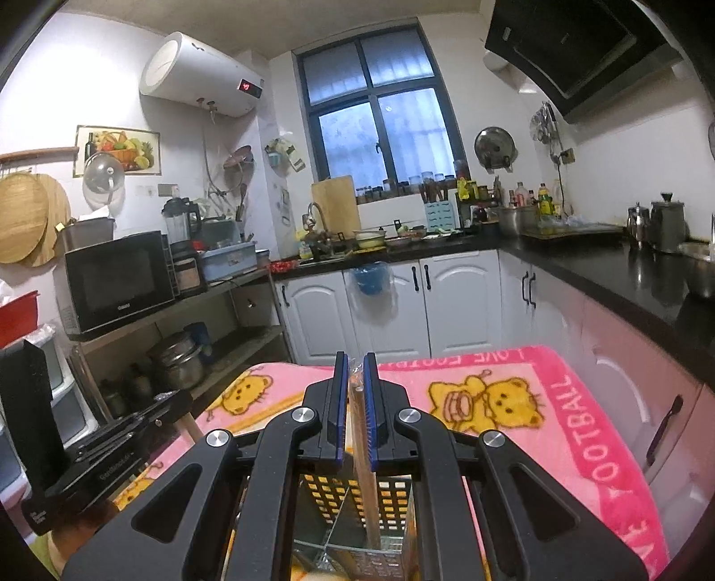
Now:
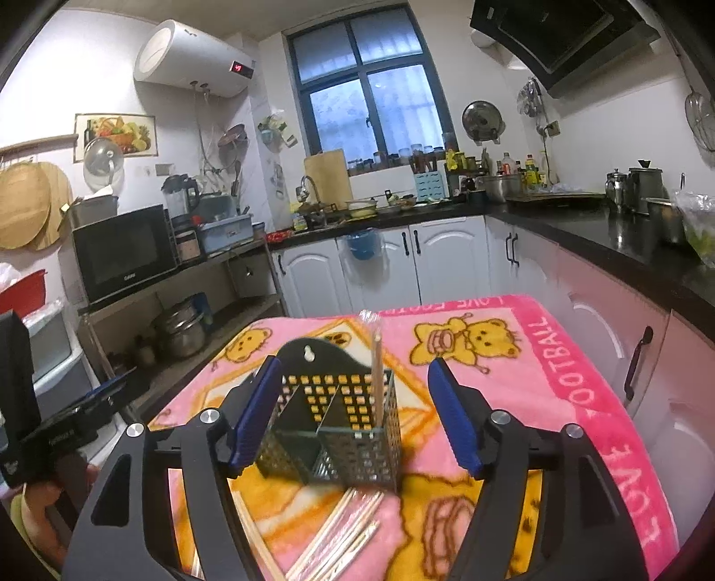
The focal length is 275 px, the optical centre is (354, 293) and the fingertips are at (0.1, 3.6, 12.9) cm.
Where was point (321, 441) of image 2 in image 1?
[327, 551]
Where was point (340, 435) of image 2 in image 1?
[351, 551]
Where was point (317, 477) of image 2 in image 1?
[321, 568]
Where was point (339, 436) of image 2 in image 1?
[350, 552]
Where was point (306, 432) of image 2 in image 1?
[311, 544]
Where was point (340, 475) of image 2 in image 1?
[346, 570]
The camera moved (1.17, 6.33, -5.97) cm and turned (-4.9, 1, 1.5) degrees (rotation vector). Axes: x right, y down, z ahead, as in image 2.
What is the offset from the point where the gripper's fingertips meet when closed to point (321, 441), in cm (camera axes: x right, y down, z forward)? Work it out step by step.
Same point in image 1: (327, 551)
Lens distortion: too large to triangulate
Depth by eye ≈ 22.3 cm
Right of the camera ≈ -3.1 cm
Down from the camera ≈ 13.4 cm
From the fingertips = (right, down, depth) − fingertips = (-3.1, 13.4, 22.3) − (0.1, 3.6, 12.9) = (-3.2, 9.8, 9.4) cm
Between the fingers? no
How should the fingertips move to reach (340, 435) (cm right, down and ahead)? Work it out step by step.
Same point in image 1: (351, 551)
Lens distortion: too large to triangulate
Depth by eye ≈ 21.5 cm
Right of the camera ≈ -1.2 cm
Down from the camera ≈ 12.3 cm
From the fingertips = (right, down, depth) − fingertips = (-1.2, 12.3, 21.5) − (0.1, 3.6, 12.9) = (-1.3, 8.7, 8.6) cm
Between the fingers? no
